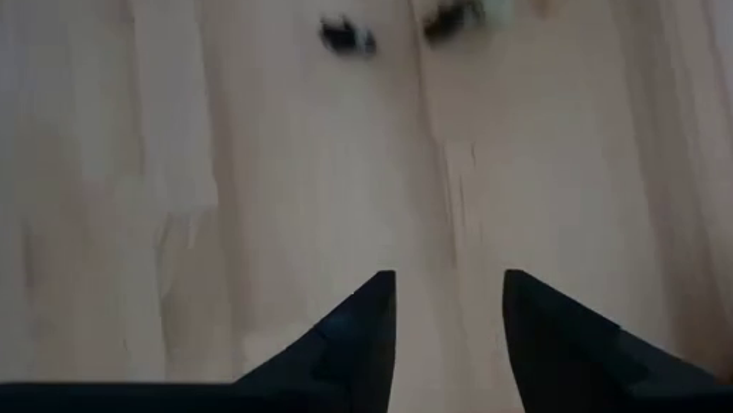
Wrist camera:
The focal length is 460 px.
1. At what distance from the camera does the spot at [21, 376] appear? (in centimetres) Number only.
30.9
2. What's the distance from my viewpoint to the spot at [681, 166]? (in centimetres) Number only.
24.4
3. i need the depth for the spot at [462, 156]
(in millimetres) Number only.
269
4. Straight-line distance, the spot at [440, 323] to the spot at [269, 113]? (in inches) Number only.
6.5
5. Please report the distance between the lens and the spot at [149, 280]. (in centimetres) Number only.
29.9
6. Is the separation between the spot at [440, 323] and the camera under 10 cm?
No
